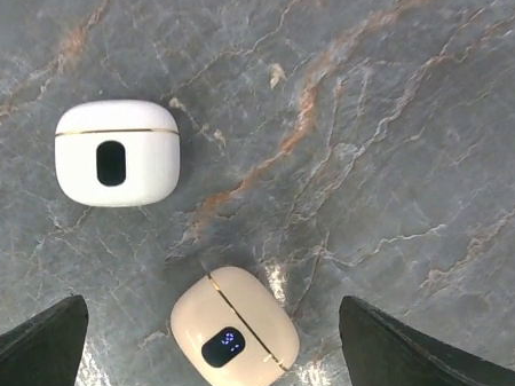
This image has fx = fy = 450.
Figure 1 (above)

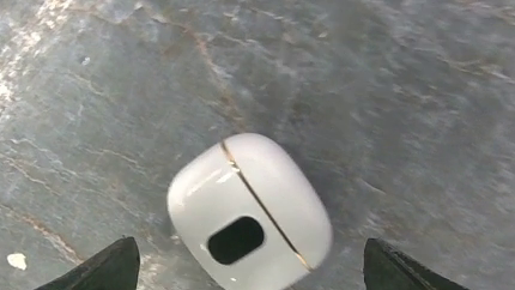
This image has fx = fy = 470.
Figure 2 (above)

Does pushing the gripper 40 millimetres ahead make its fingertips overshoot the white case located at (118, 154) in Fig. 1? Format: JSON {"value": false}
